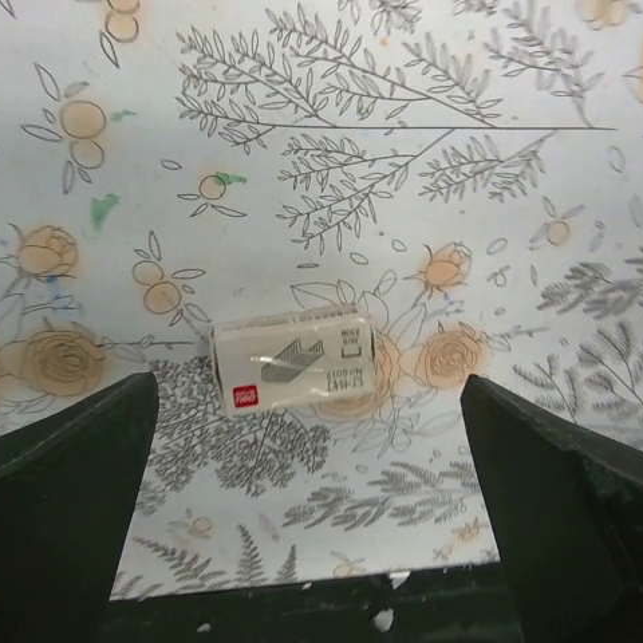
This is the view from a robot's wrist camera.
1. Quick sanity check: is the red label closer than 2 centimetres to the end effector tips? Reply YES or NO.
NO.
2. Along the gripper's forward direction, how far do the fingertips have left to the small white box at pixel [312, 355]? Roughly is fine. Spell it out.
Three centimetres.
